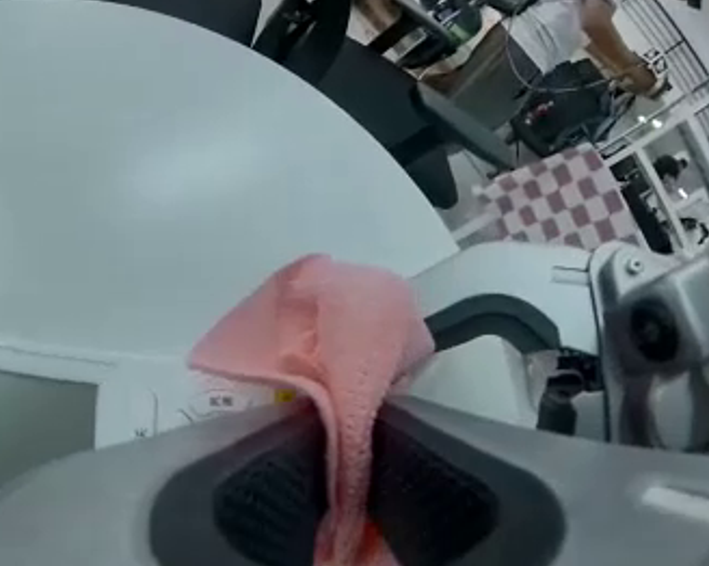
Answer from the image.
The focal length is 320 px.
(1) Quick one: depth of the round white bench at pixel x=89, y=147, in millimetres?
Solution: 107 mm
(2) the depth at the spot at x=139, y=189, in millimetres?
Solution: 118 mm
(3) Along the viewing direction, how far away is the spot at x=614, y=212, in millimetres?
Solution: 1077 mm
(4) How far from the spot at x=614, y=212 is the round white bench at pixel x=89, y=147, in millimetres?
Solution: 1513 mm
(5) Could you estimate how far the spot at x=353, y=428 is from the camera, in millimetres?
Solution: 91 mm
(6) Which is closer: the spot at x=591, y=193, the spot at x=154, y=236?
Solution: The spot at x=154, y=236
